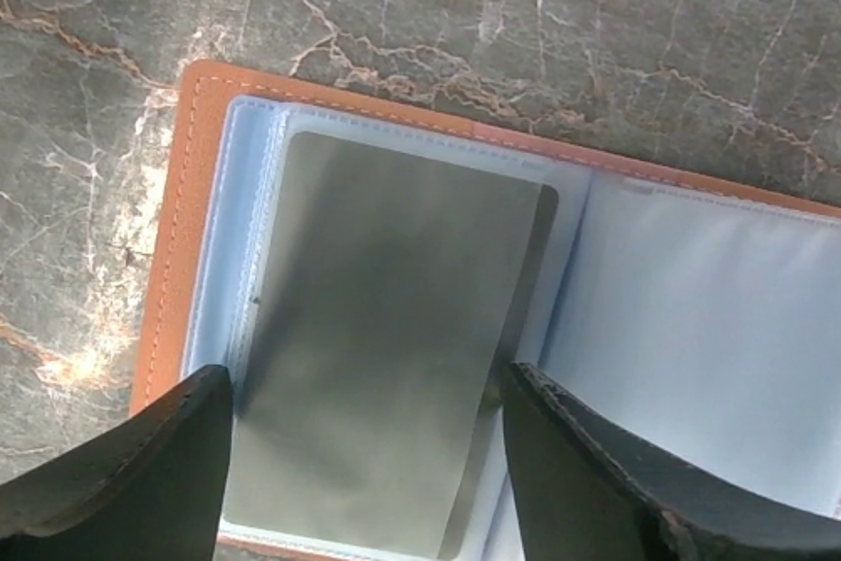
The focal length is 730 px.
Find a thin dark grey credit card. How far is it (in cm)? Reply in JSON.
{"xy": [410, 234], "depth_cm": 14.4}
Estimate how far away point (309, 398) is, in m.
0.154
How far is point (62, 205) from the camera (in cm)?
15.4
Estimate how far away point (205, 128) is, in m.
0.147
